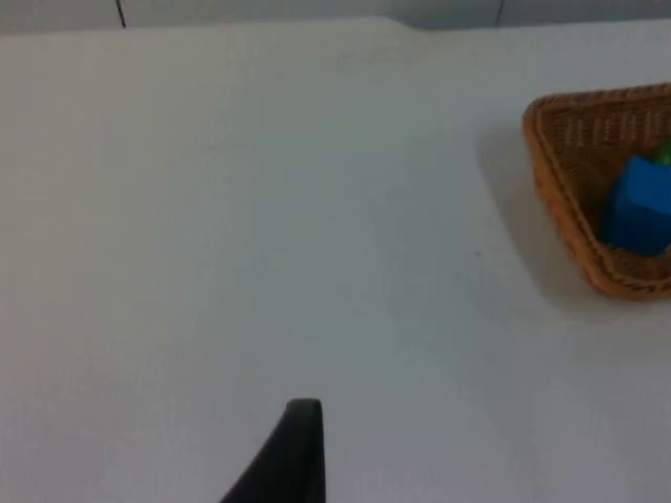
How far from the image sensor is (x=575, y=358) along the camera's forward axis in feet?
1.590

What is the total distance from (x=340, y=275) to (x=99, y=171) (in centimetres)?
22.6

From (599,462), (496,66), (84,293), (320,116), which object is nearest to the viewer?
(599,462)

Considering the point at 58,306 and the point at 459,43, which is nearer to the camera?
the point at 58,306

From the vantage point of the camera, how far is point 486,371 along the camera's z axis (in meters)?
0.474

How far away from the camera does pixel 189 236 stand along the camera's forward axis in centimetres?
52.1

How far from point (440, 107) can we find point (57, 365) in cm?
40.3

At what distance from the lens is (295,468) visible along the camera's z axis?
0.297 ft

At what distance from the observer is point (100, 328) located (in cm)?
47.2

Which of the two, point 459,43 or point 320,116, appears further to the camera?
point 459,43

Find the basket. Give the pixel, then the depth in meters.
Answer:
(544, 177), 0.508 meters

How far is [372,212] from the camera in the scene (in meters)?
0.546

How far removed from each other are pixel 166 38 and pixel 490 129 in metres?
0.332

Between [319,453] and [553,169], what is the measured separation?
44.3 centimetres

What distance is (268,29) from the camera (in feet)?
2.174

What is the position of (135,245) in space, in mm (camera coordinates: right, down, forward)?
(-162, -14, 512)

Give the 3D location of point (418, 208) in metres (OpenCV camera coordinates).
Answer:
(0.068, -0.047, 0.552)

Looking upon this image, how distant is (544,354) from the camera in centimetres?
48.5
